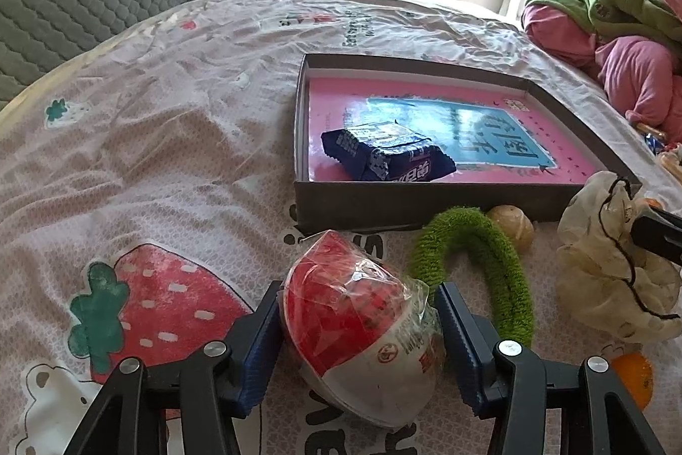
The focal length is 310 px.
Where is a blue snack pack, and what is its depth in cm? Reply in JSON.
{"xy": [375, 151], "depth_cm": 18.0}
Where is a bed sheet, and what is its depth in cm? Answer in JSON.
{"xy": [146, 160], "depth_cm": 19.4}
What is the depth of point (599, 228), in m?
0.12
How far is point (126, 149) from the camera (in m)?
0.20
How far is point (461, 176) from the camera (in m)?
0.22
